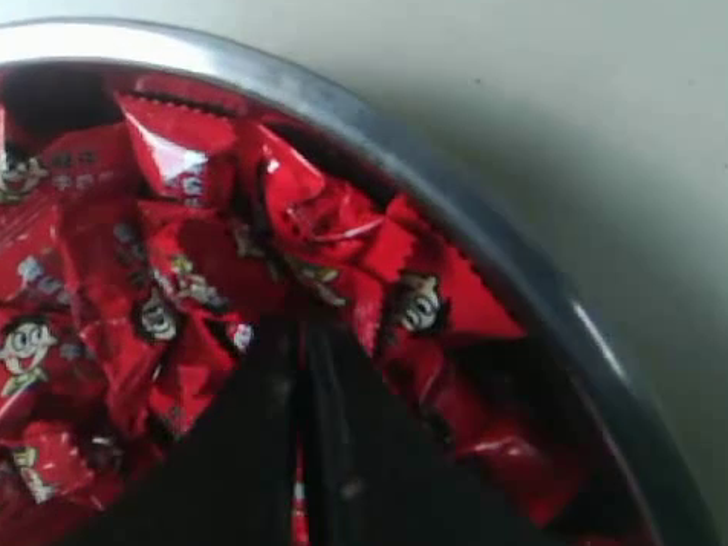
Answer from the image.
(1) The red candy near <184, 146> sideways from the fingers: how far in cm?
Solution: Left by 2.3 cm
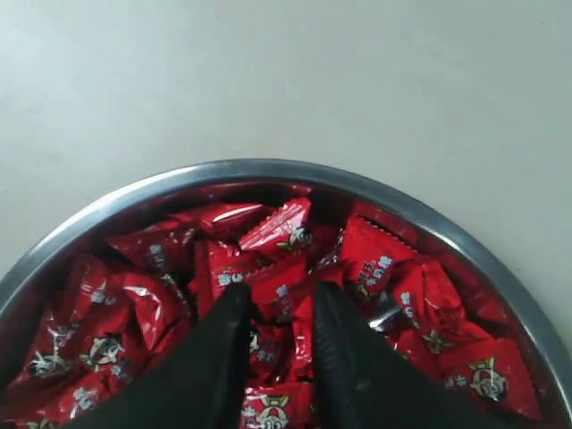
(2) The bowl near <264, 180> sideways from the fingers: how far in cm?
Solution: Left by 0.6 cm
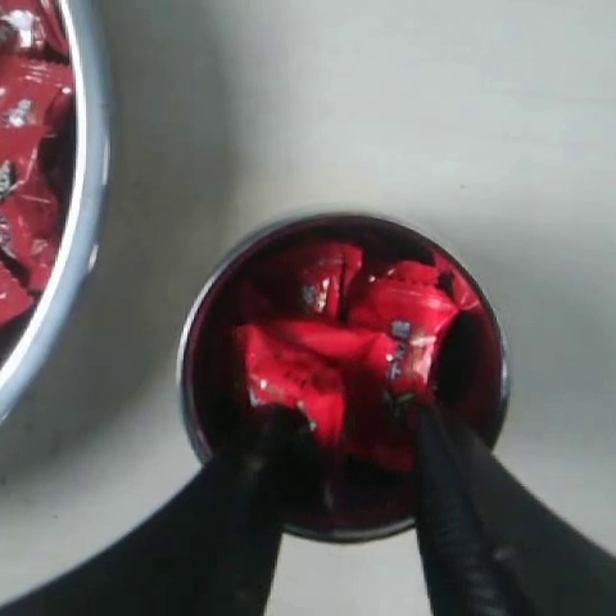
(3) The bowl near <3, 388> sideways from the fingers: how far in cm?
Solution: Left by 8.7 cm
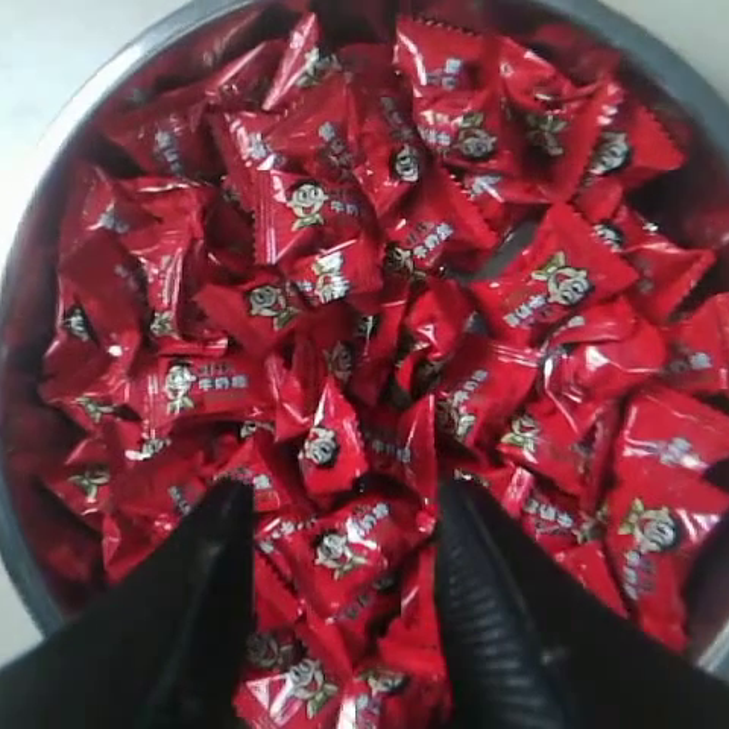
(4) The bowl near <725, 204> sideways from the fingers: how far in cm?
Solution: Right by 9.6 cm
